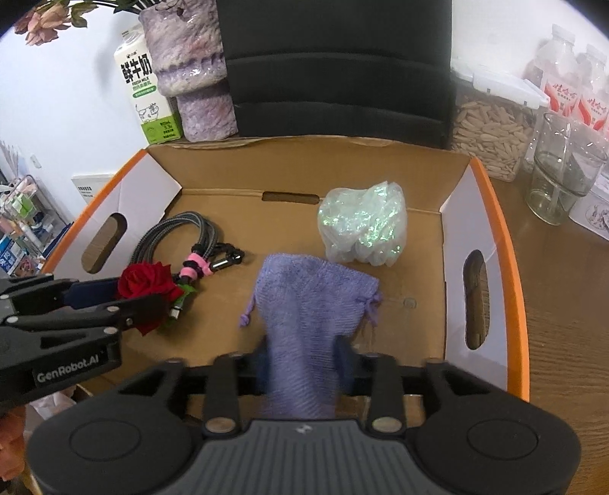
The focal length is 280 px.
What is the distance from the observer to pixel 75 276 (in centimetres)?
18.9

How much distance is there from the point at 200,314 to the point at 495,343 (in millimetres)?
199

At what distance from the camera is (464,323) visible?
0.16m

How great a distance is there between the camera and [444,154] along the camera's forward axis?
0.19 m

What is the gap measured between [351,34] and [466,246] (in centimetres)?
22.9

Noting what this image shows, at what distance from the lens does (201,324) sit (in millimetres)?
202

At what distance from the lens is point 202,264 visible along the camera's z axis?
22.0 centimetres

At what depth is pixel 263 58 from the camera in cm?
25.0

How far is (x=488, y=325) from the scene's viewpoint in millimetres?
136

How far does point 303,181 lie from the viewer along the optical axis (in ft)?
0.80

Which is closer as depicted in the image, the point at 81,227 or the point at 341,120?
the point at 81,227

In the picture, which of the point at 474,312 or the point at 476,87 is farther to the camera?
the point at 476,87

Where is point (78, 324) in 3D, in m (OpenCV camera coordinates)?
(-0.112, 0.024, 0.105)

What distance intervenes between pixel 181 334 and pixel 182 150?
0.18 meters

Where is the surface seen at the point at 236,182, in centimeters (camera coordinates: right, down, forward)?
(-6.9, -9.2, 26.6)

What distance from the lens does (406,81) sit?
0.22 meters

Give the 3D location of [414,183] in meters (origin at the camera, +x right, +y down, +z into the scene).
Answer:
(0.094, -0.078, 0.222)

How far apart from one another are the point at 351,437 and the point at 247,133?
0.37 m

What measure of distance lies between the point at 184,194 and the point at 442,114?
298 mm

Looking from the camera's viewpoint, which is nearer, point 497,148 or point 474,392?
point 474,392

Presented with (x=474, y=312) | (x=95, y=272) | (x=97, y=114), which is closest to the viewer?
(x=474, y=312)

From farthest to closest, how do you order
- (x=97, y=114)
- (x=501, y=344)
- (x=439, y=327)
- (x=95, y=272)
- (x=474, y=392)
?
1. (x=97, y=114)
2. (x=95, y=272)
3. (x=439, y=327)
4. (x=501, y=344)
5. (x=474, y=392)

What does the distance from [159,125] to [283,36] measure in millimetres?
284
